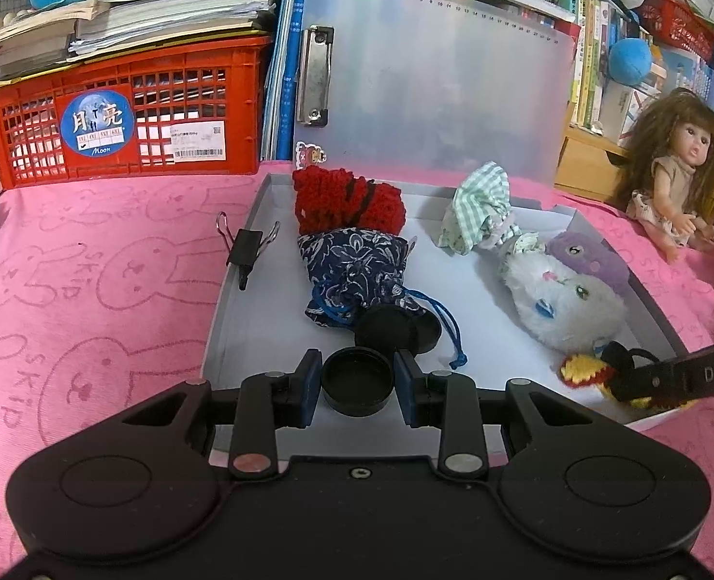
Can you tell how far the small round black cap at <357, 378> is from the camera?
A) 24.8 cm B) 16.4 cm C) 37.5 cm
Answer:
B) 16.4 cm
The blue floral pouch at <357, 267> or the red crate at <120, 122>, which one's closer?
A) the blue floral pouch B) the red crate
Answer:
A) the blue floral pouch
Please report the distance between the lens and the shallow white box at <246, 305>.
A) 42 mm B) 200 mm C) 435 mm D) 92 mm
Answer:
B) 200 mm
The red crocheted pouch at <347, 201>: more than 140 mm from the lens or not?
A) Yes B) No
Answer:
A) Yes
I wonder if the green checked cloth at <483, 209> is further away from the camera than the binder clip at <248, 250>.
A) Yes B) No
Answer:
A) Yes
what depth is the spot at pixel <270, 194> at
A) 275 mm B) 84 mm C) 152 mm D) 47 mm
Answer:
A) 275 mm
